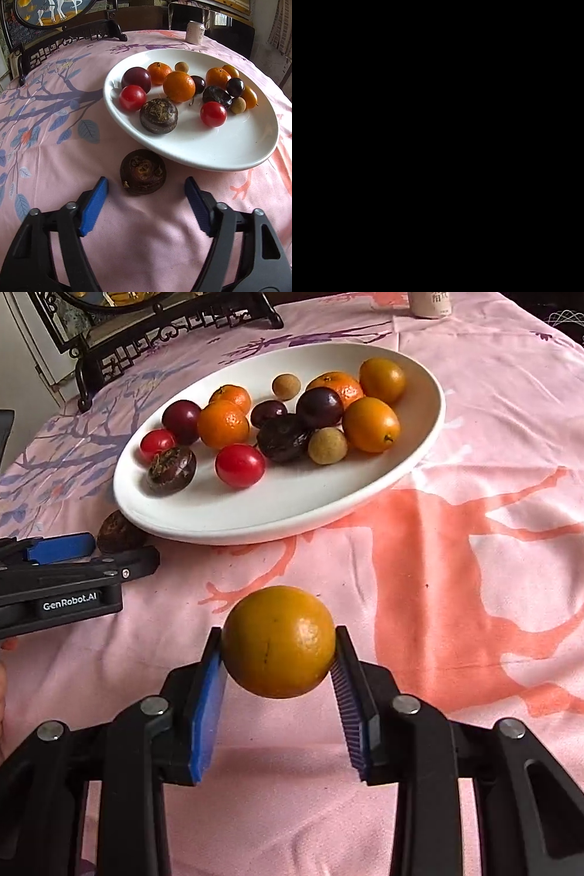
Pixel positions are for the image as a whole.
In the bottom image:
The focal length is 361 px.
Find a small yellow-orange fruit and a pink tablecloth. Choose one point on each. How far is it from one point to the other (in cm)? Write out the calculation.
Small yellow-orange fruit: at (278, 642), depth ≈ 10.1 cm
Pink tablecloth: at (521, 607), depth ≈ 14.0 cm
Difference in the image plane ≈ 11.3 cm
Depth difference = 14.0 − 10.1 = 3.9 cm
Straight-line distance = √(difference in the image plane² + depth difference²) = √(11.3² + 3.9²) = 12.0 cm
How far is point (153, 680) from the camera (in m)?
0.17
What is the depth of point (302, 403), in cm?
22.1
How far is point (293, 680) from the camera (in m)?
0.10
